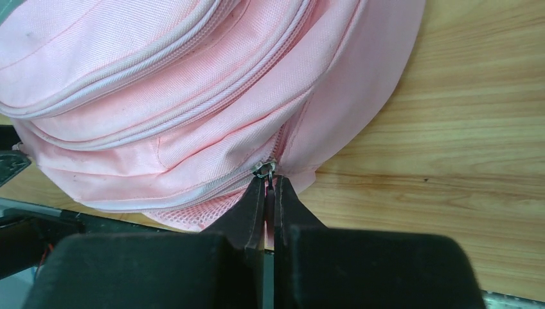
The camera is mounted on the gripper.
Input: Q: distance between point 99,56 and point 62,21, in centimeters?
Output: Around 4.1 cm, point to point.
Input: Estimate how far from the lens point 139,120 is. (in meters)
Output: Its depth is about 0.158 m.
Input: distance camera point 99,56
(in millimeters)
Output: About 146 mm from the camera.
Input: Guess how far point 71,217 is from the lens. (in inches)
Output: Point 71,217 sits about 14.1 in away.
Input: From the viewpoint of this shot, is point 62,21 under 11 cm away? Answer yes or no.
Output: No.
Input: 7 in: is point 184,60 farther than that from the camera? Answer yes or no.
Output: No.
